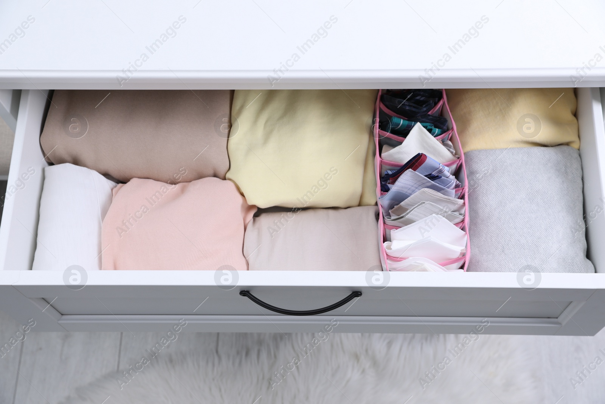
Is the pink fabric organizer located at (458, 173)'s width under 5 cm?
no

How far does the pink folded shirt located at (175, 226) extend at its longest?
20.4 cm

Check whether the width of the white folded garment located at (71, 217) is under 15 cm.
yes

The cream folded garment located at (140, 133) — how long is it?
26.2 cm

